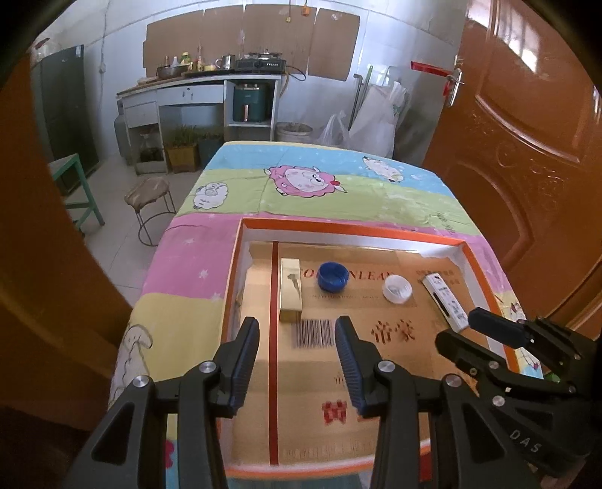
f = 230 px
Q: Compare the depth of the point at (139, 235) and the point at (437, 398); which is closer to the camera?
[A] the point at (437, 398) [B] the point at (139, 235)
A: A
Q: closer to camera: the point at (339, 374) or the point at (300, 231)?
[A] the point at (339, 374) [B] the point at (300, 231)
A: A
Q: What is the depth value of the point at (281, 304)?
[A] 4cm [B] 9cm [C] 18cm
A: C
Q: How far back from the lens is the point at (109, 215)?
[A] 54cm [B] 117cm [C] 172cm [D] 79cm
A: B
